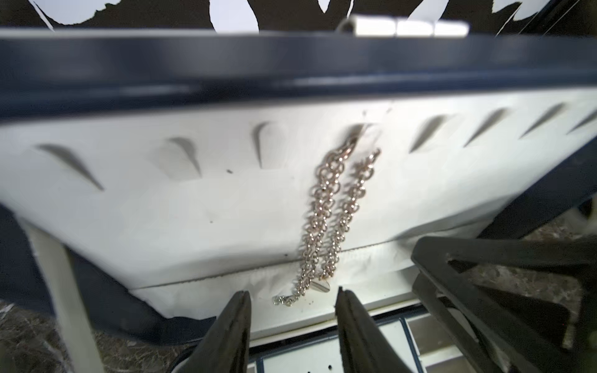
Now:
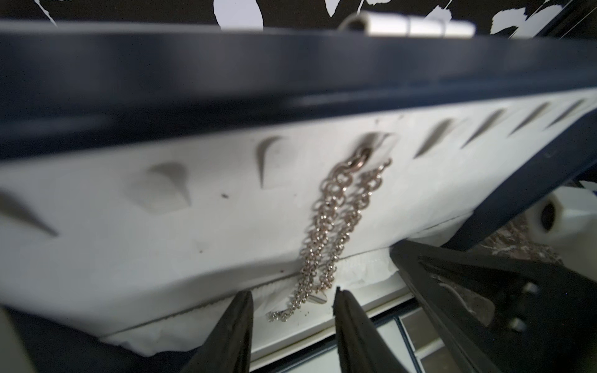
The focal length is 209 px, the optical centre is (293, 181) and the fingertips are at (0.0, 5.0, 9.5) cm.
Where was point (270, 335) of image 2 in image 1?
[276, 317]
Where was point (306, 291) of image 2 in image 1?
[309, 276]
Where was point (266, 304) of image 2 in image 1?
[271, 286]
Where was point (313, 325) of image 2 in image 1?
[317, 314]
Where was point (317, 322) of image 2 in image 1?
[320, 313]
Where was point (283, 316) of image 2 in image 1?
[288, 301]
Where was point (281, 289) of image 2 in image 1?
[285, 272]
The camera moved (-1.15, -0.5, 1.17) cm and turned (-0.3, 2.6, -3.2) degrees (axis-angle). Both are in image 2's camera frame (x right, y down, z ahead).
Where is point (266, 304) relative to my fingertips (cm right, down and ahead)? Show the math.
In image 1: (271, 286)
Lens distortion: small
Without the rotation = (271, 286) rotated by (0.3, -2.6, 3.2) degrees = (256, 284)
Shift in y = 284 − 304 = -20 px
Pixels from centre = 284 − 181 = 103 px
Depth = (focal length × move down − pixels from centre × move ahead) ÷ shift = (209 × (-0.5) − 103 × 1.17) ÷ (-20) = (-104.5 − 120.51) ÷ (-20) = -225.01 ÷ (-20) = 11.3 cm
Right of the camera ≈ -1.4 cm
Down from the camera ≈ 6.3 cm
From the fingertips = (right, down, depth) − fingertips = (-1.4, 6.3, 11.3) − (0.0, 5.0, 9.5) = (-1.4, 1.3, 1.8) cm
Would the fingertips close on that exact spot? maybe
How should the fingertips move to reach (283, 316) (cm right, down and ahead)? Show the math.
In image 1: (288, 301)
Lens distortion: small
Without the rotation = (288, 301) rotated by (0.3, -2.6, 3.2) degrees = (272, 299)
Shift in y = 299 − 316 = -17 px
Pixels from centre = 299 − 181 = 118 px
Depth = (focal length × move down − pixels from centre × move ahead) ÷ shift = (209 × (-0.5) − 118 × 1.17) ÷ (-17) = (-104.5 − 138.06) ÷ (-17) = -242.56 ÷ (-17) = 14.3 cm
Right of the camera ≈ -0.7 cm
Down from the camera ≈ 8.7 cm
From the fingertips = (right, down, depth) − fingertips = (-0.7, 8.7, 14.3) − (0.0, 5.0, 9.5) = (-0.7, 3.7, 4.8) cm
Would the fingertips close on that exact spot? no
